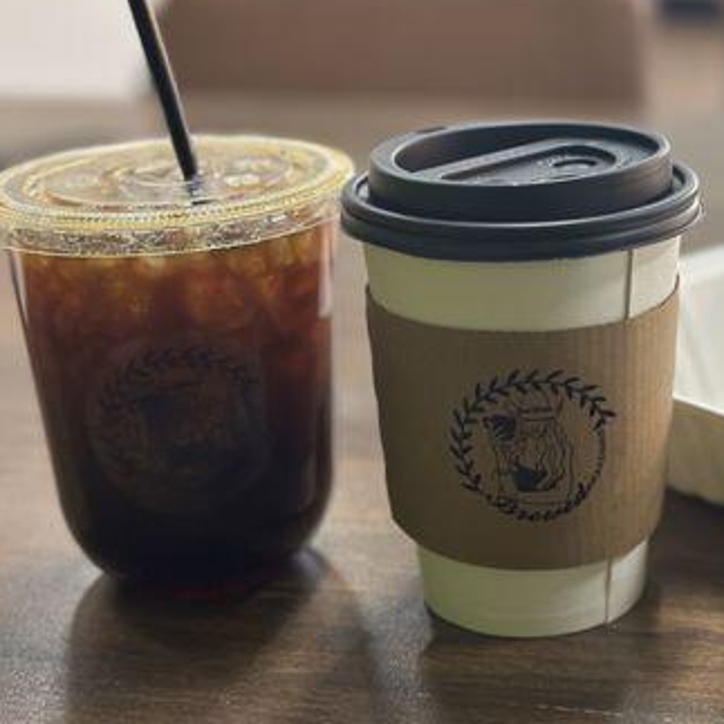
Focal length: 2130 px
How far into the scene is the clear plastic cup at pixel (182, 348), counting from the camera? I need it in millimeters.
around 555 mm
Need depth of the white hot coffee cup at pixel (532, 285) from the camera. I need it in millimeters.
around 519 mm
Tell me the distance from the camera to the container lid at pixel (160, 198). I need it in millimeters.
around 554 mm
Estimate the distance between the camera and the black plastic lid at pixel (518, 193). I need it in millimeters.
around 515 mm
Point (137, 525): less than 1000 mm from camera? True or false?
true
Could you estimate how far point (400, 263) is from the camera? I need it in millimeters.
around 528 mm
what's the real distance the black plastic lid at pixel (518, 193) to the white hot coffee cup at pixel (532, 285)
I need it in millimeters.
around 23 mm
